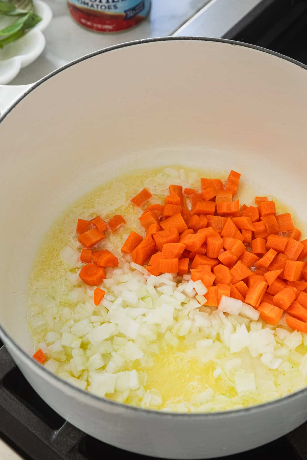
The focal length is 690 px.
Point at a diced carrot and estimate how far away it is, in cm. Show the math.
Location: (204, 261)
Opposite edges: (193, 261), (218, 262)
Apparent size = √((218 - 193)² + (262 - 261)²) = 25 px
Actual size ≈ 1.9 cm
Distance from the camera = focal length × actual size / apparent size = 690 × 1.9 / 25 = 52.4 cm
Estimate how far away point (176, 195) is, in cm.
54.0
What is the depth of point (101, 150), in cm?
56.2
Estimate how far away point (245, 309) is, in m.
0.492
